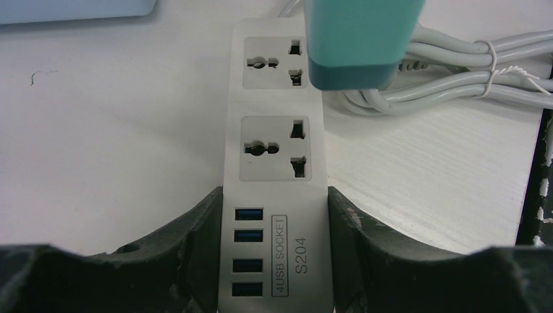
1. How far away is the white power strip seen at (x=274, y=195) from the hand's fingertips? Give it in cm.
2.2 centimeters.
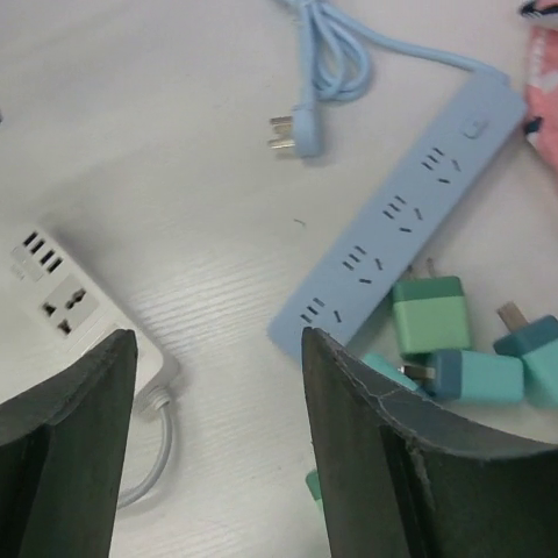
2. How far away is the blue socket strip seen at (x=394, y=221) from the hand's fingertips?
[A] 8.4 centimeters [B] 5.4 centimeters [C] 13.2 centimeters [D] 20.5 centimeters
D
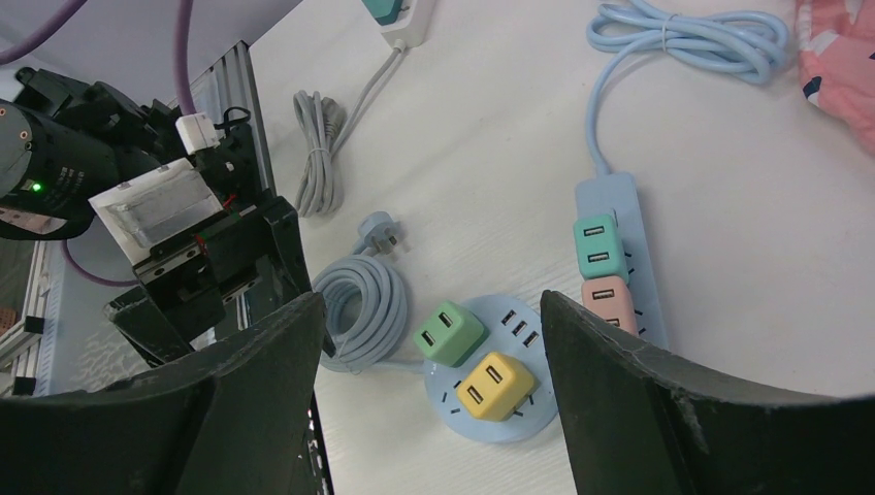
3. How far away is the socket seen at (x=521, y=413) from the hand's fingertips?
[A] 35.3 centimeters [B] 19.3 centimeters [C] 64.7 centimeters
B
